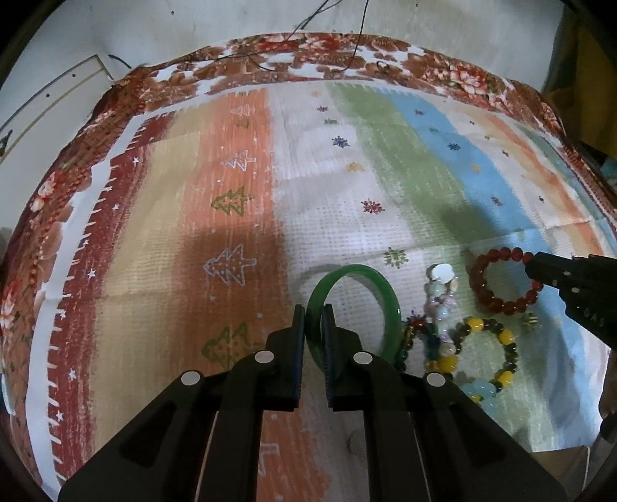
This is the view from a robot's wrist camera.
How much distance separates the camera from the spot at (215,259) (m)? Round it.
0.18 m.

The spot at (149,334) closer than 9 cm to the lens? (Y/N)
N.

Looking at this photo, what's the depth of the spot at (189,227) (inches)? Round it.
8 in.

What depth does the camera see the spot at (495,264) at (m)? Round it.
0.19 m.

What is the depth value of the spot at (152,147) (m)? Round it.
0.28 m.

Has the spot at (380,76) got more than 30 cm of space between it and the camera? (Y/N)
Y.

